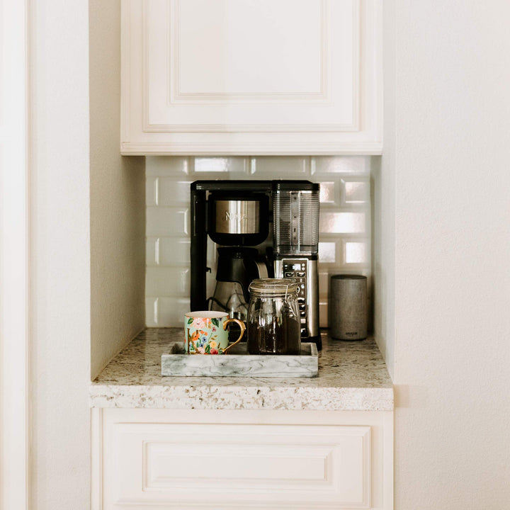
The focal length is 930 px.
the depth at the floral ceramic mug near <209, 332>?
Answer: 193 centimeters
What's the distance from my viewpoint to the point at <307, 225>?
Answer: 212 centimeters
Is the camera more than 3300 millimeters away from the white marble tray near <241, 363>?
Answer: no
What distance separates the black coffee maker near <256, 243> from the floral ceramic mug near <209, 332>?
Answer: 31 centimeters
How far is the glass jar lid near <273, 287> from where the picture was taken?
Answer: 193 centimeters
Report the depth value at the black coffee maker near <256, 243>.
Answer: 216 centimeters
